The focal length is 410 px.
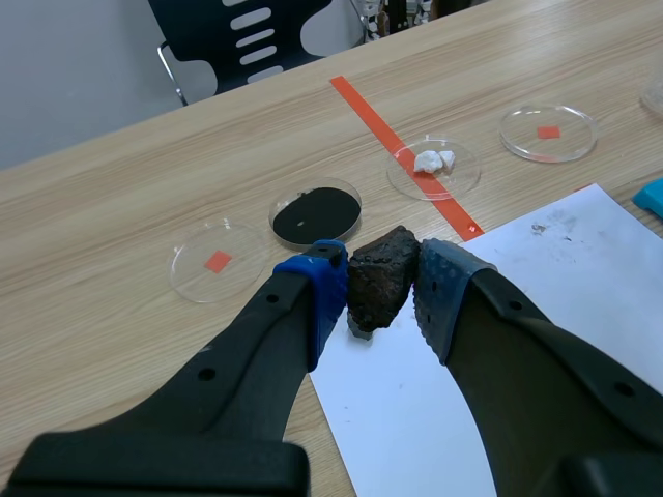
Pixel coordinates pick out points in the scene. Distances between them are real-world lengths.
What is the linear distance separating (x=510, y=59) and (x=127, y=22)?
2.765ft

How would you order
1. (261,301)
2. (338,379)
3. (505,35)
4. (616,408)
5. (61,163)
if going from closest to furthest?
(616,408)
(261,301)
(338,379)
(61,163)
(505,35)

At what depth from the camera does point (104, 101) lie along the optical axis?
38.63 inches

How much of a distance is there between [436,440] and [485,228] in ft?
0.591

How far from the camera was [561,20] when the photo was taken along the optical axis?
0.543 meters

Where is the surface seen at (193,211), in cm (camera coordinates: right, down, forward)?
(-14.3, -4.5, 41.0)

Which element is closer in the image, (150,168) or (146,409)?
(146,409)

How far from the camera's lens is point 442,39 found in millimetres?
554

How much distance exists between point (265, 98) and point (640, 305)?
455 mm

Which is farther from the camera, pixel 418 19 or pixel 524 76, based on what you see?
pixel 418 19

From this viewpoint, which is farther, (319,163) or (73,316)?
(319,163)

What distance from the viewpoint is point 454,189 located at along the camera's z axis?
14.90 inches

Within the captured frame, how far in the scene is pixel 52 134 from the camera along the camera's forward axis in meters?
0.968

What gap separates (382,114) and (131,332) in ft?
1.131

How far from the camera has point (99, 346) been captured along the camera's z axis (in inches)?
12.86

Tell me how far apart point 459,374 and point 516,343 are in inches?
1.27

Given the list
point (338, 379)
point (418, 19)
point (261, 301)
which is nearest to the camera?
point (261, 301)

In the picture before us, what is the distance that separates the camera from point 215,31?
3.147ft

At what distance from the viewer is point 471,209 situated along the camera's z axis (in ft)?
1.186

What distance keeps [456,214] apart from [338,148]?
0.153m

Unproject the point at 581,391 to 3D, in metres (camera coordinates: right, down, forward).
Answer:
(0.044, 0.025, 0.073)

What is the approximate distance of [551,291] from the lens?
30.1 cm

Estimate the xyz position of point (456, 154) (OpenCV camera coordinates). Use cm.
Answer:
(12.2, -10.2, 40.8)
